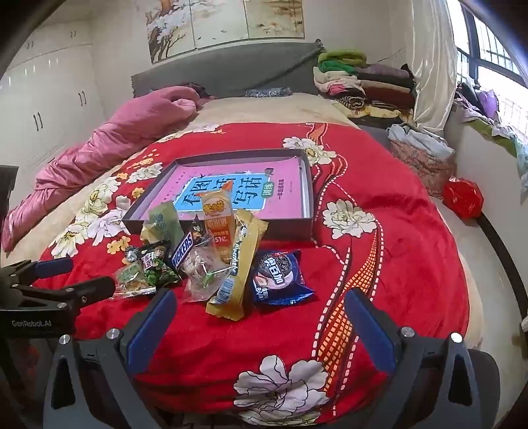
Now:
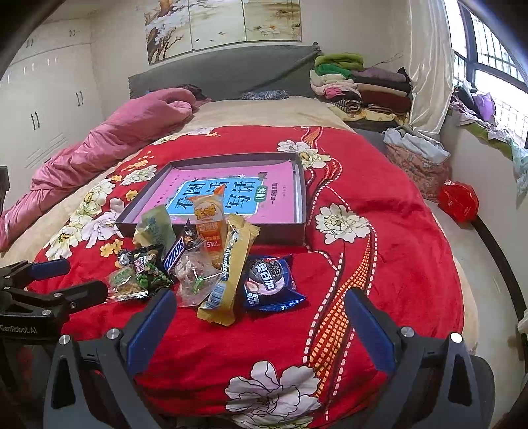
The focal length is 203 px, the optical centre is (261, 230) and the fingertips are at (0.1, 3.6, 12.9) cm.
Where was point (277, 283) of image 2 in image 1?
[285, 277]
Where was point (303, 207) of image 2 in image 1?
[310, 203]
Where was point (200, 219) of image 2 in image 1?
[208, 214]
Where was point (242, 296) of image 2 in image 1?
[250, 290]
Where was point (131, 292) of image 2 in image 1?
[138, 288]
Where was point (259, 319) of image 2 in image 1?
[268, 313]
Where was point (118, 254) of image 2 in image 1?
[125, 251]
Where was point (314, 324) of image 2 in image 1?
[323, 318]
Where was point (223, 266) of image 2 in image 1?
[232, 261]
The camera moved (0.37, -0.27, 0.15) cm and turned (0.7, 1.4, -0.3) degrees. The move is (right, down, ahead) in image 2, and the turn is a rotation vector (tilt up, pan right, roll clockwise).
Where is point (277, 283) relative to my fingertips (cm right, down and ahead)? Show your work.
Same point in image 1: (285, 277)
Lens distortion: small
Corrected for the turn = (285, 277) rotated by (-0.7, -1.4, 0.3) degrees = (280, 280)
Disparity in x = 280 - 277 = 3 px, too small to triangulate
Estimated depth ~ 19.4 cm
Right of the camera = (x - centre x) * depth / focal length = (277 - 261) * 19.4 / 203 = 1.5 cm
Down from the camera = (y - centre y) * depth / focal length = (283 - 230) * 19.4 / 203 = 5.1 cm
From the fingertips = (right, down, depth) - fingertips = (1.5, 5.1, 19.4) - (0.1, 3.6, 12.9) = (1.4, 1.5, 6.5) cm
If I closed now, would that point be between the fingertips? no
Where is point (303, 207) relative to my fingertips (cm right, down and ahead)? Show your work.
Same point in image 1: (310, 203)
Lens distortion: small
Corrected for the turn = (310, 203) rotated by (-0.7, -1.4, 0.3) degrees = (305, 206)
Disparity in x = 305 - 303 = 2 px, too small to triangulate
Estimated depth ~ 27.9 cm
Right of the camera = (x - centre x) * depth / focal length = (303 - 261) * 27.9 / 203 = 5.8 cm
Down from the camera = (y - centre y) * depth / focal length = (207 - 230) * 27.9 / 203 = -3.2 cm
From the fingertips = (right, down, depth) - fingertips = (5.8, -3.2, 27.9) - (0.1, 3.6, 12.9) = (5.7, -6.8, 15.0) cm
If I closed now, would that point be between the fingertips? no
